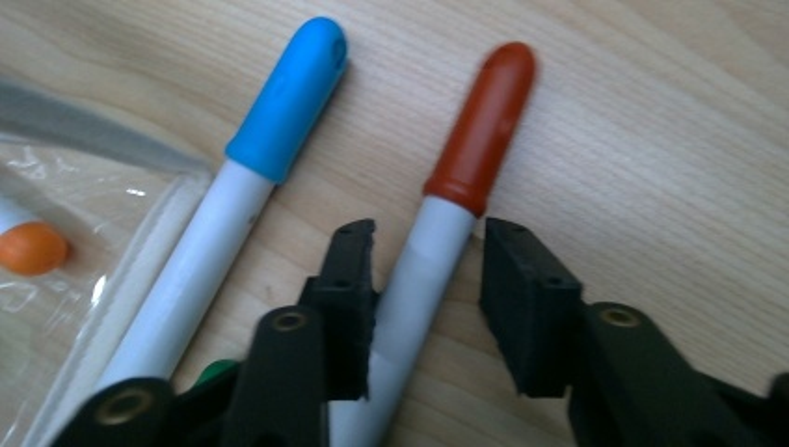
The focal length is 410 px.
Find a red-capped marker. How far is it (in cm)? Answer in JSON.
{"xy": [456, 200], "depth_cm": 10.3}
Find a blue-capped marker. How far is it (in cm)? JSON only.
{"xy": [242, 196], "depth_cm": 10.6}
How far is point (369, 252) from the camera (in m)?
0.083
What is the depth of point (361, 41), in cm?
12.3
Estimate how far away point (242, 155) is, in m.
0.104
